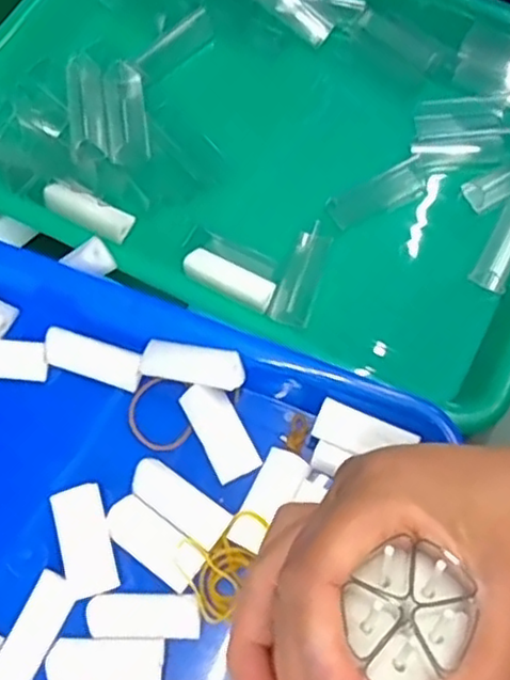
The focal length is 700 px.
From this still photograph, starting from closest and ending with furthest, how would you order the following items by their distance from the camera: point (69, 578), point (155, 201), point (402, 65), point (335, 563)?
point (335, 563), point (69, 578), point (155, 201), point (402, 65)

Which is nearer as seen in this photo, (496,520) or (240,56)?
(496,520)

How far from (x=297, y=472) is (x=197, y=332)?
7.8cm

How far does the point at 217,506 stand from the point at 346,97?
0.25 meters

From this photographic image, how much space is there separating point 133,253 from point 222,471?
11.5 centimetres

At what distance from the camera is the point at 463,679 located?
179mm

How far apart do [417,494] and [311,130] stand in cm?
27.3

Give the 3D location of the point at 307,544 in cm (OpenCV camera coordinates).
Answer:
(1.5, 5.7, 19.4)

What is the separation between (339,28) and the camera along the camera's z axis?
1.369ft

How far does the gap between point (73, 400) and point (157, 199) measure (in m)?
0.12

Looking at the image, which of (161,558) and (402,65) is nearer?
(161,558)

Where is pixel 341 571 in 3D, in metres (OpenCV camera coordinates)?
(0.024, 0.063, 0.189)

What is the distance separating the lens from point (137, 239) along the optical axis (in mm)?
356

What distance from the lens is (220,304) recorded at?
0.34 meters

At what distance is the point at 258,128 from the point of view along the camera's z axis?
40.3 cm

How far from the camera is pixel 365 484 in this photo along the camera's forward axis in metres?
0.20

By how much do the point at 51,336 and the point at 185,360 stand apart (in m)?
0.07

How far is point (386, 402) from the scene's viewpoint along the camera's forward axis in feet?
1.01

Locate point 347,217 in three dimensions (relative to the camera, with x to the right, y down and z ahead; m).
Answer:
(0.051, -0.067, 0.381)

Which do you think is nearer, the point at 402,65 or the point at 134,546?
the point at 134,546

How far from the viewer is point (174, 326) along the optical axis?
329 mm

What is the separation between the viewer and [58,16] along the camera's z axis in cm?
42.7

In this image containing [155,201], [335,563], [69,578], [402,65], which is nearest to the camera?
[335,563]
